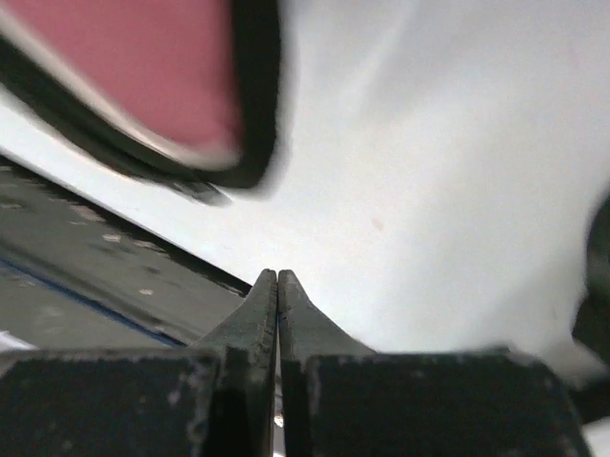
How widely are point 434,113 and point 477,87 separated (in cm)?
1.9

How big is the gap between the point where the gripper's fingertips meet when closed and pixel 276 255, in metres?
0.07

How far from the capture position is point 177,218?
20.9 cm

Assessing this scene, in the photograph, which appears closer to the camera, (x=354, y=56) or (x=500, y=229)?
(x=354, y=56)

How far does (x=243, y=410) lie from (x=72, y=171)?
0.19m

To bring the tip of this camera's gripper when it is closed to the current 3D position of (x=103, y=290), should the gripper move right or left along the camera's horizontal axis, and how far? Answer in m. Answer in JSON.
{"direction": "left", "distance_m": 0.108}

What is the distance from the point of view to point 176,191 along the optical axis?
20.1 centimetres

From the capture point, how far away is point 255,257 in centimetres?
22.1

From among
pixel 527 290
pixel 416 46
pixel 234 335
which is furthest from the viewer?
pixel 527 290

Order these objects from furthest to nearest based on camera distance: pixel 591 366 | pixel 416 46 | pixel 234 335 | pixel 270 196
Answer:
pixel 591 366 → pixel 270 196 → pixel 416 46 → pixel 234 335

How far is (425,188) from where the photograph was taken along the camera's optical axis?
19.8 centimetres

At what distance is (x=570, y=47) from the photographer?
0.17m

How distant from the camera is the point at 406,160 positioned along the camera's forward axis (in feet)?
0.63

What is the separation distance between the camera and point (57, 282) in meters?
0.23

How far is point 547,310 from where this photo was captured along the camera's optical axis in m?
0.23

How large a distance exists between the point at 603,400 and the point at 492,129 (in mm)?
181

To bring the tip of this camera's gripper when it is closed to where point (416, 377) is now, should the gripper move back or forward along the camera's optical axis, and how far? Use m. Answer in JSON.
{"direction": "back", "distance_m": 0.116}

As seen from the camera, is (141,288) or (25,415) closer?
(25,415)

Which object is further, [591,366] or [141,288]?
[591,366]

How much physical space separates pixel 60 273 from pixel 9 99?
0.10 metres

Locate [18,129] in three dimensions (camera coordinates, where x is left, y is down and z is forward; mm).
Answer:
(137, -48, 186)

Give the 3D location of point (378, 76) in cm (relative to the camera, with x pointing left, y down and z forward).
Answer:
(-3.0, -6.3, 17.2)

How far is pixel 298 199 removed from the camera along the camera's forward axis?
20.2 centimetres

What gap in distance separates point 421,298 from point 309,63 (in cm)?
14.0

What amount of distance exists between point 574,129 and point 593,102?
0.039ft

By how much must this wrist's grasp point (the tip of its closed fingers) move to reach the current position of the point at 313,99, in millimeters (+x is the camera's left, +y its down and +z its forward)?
(-14, -74, 28)

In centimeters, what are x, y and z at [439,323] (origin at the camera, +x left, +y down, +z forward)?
(-7.8, 5.5, 24.2)
